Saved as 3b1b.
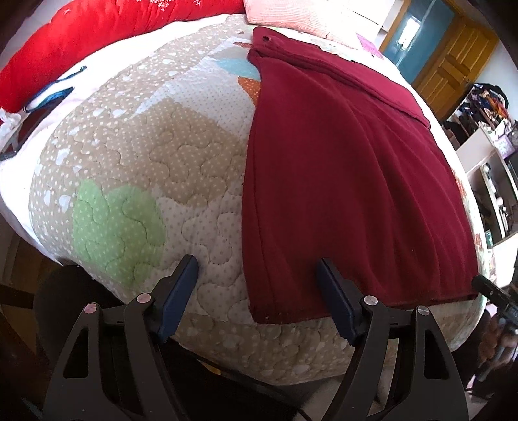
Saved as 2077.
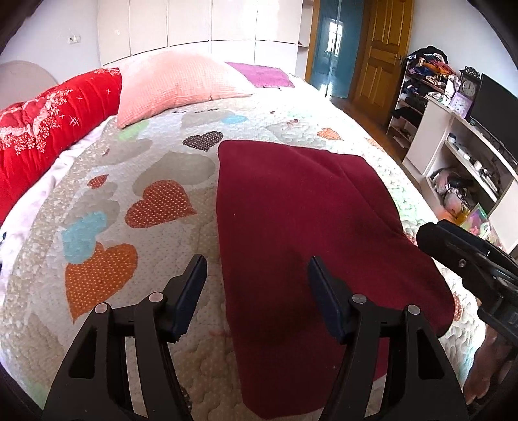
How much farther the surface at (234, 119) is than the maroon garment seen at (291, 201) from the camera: 23.5 cm.
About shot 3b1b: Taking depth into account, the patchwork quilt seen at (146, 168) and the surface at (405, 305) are 22.8 cm apart.
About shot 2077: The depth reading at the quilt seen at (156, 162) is 29.2 cm.
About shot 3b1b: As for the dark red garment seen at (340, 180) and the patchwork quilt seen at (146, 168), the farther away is the dark red garment.
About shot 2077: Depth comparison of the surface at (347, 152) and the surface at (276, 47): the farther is the surface at (276, 47).
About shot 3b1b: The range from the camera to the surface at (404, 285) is 12.8 cm.
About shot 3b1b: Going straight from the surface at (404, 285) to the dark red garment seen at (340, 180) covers 10.9 cm.
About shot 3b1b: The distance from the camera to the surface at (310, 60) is 22.7 cm.
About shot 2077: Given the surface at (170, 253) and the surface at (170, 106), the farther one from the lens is the surface at (170, 106).
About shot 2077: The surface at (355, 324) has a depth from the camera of 6.3 cm.
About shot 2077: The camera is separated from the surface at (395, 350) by 5.2 cm.
